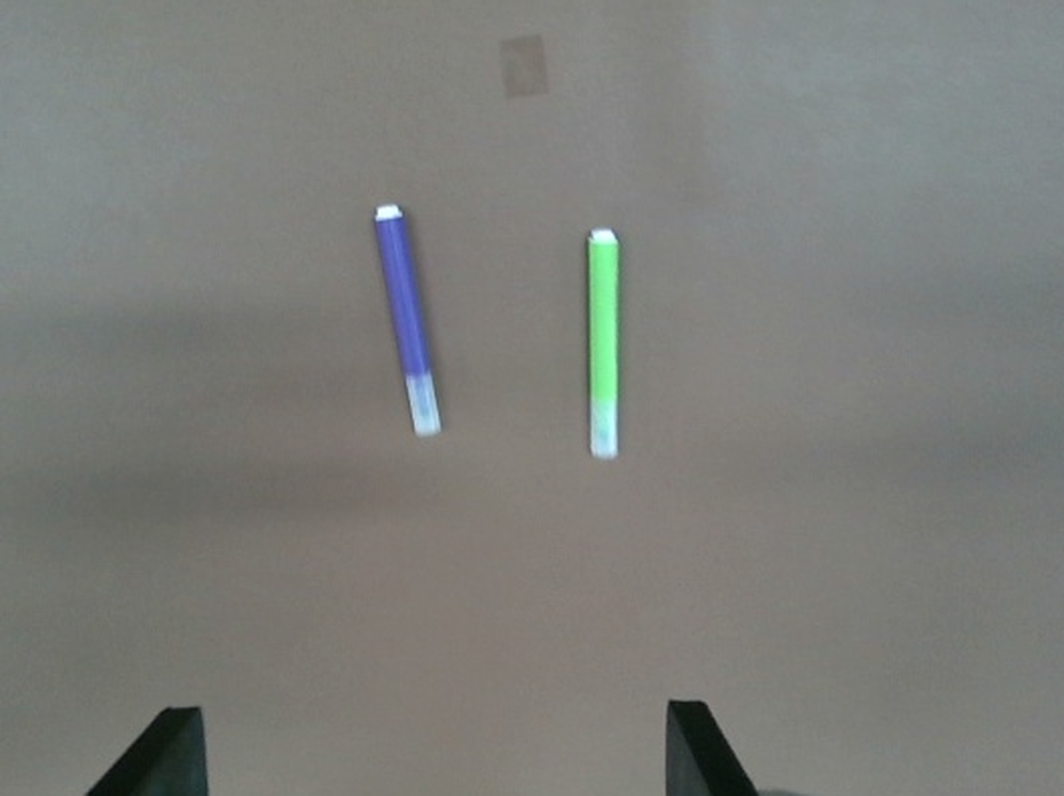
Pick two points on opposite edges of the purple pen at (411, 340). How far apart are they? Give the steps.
Real size ~ 13.5 cm
Endpoints: (387, 206), (428, 434)
Apparent size = sqrt((428 - 387)**2 + (434 - 206)**2) = 232 px
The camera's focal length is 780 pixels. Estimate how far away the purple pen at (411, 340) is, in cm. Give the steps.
Depth = focal length * real size / apparent size = 780 * 13.5 / 232 = 45.4 cm
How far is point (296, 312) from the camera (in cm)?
45.6
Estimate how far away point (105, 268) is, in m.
0.448
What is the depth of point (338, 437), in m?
0.477
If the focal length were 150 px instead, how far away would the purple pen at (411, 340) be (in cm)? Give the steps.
Depth = focal length * real size / apparent size = 150 * 13.5 / 232 = 8.7 cm
